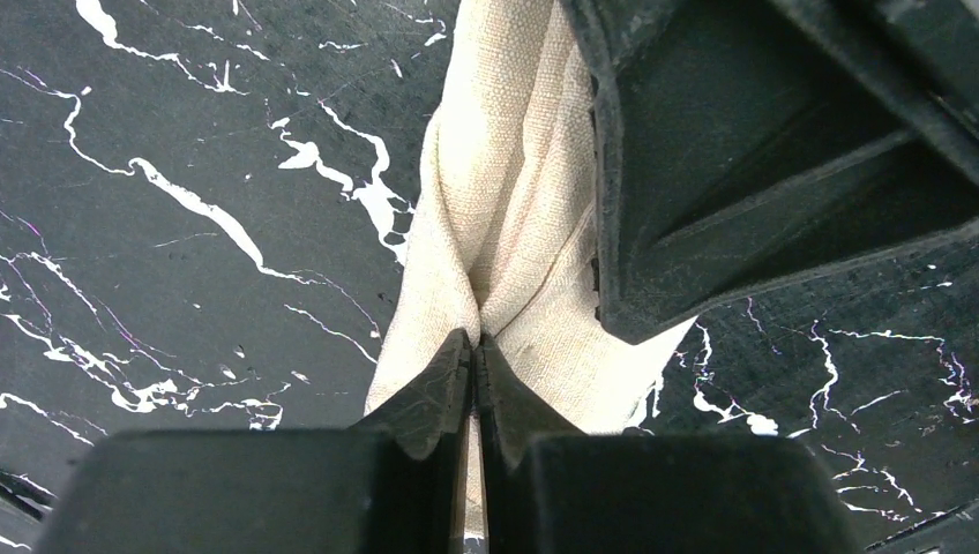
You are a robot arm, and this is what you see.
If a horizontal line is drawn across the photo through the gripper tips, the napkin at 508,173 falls above it.
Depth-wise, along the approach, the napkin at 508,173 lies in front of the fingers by 2.6 cm.
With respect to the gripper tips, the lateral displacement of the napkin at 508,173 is 1.0 cm to the right.
